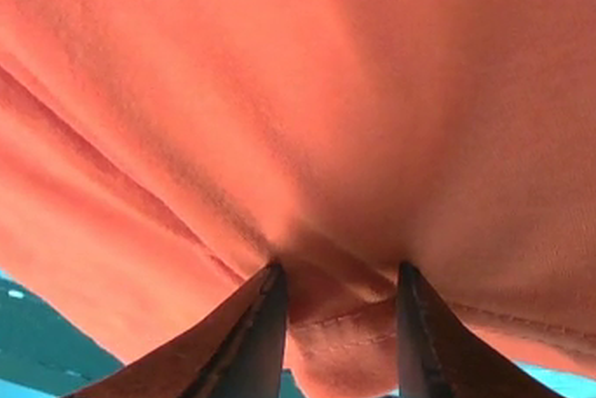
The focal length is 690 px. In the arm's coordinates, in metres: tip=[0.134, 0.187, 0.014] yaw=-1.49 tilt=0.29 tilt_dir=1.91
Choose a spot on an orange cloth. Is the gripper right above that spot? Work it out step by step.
Orange cloth: at (549, 42)
Spot straight below the gripper: (343, 273)
Gap right in the picture ≈ 0.030 m
Gap up in the picture ≈ 0.062 m
Picture right, in the arm's axes = (cos(yaw), sin(yaw)) = (cos(-1.49), sin(-1.49)) = (0.081, -0.997)
Picture up, in the arm's axes = (-sin(yaw), cos(yaw)) = (0.997, 0.081)
Move = gap right × picture right + gap up × picture up = 0.030 × (0.081, -0.997) + 0.062 × (0.997, 0.081) = (0.064, -0.025) m
New position = tip + move = (0.134, 0.187) + (0.064, -0.025) = (0.198, 0.162) m
Length of the move = √(0.064² + (-0.025)²) = 0.069 m
Lined up (within 0.02 m)? 0.069 ≥ 0.02, so no
